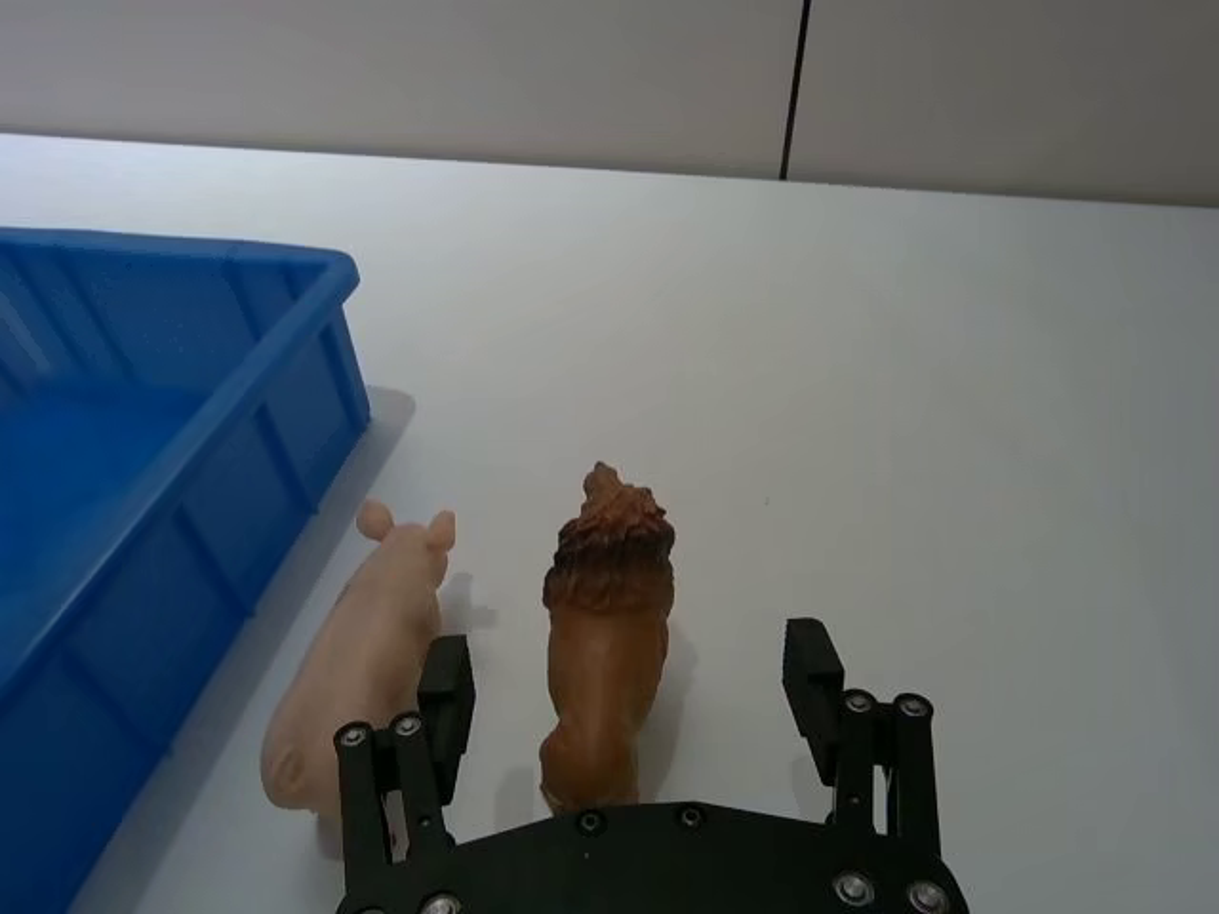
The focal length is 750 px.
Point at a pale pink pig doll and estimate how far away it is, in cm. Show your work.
Location: (362, 667)
Edges: (303, 809), (423, 527)
Span in pixels = √((423 - 303)² + (809 - 527)²) = 306 px
Physical span ≈ 7.9 cm
Depth = focal length · physical span / span in pixels = 750 · 7.9 / 306 = 19.4 cm
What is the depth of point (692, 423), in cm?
31.7
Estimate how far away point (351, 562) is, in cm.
26.5
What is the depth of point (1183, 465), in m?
0.295
